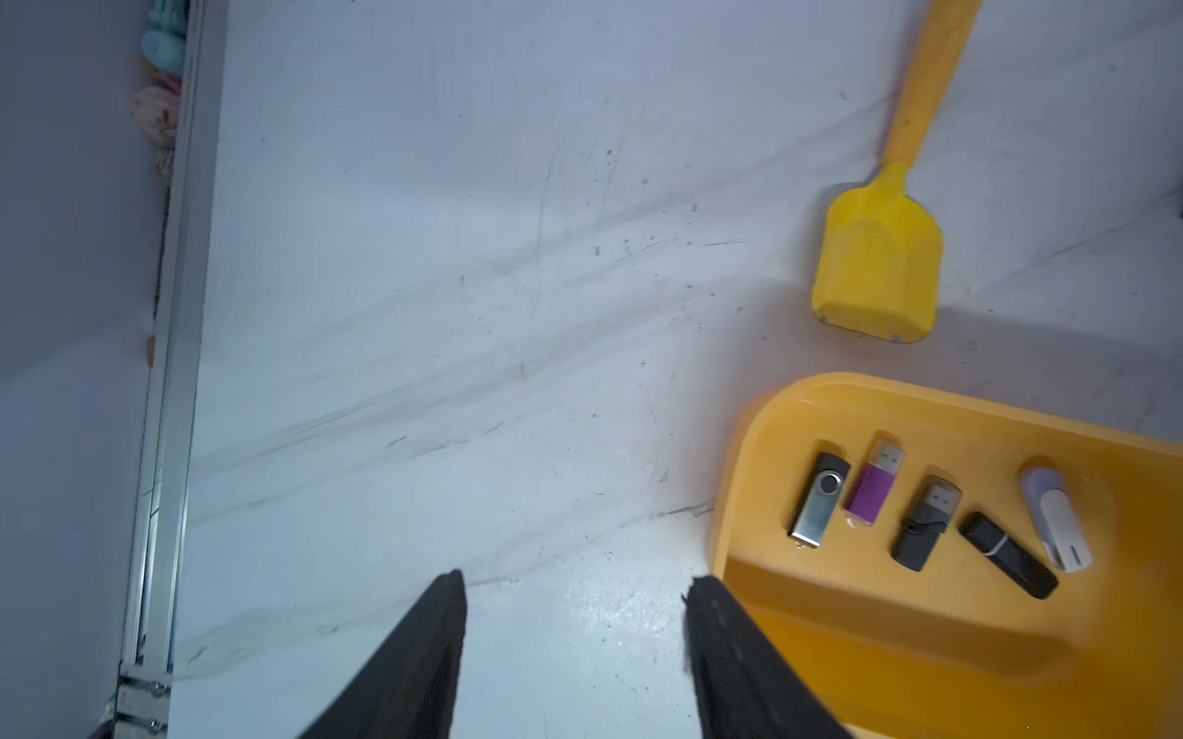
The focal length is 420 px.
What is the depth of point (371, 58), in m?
0.300
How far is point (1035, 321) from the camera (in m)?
0.251
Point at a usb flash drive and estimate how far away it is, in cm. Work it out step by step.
Pixel: (877, 475)
Opposite edges: (856, 520), (892, 445)
Apparent size = sqrt((892 - 856)**2 + (520 - 445)**2) = 83 px
True size ~ 4.8 cm
Depth = focal length * true size / apparent size = 420 * 4.8 / 83 = 24.3 cm
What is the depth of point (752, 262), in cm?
27.1
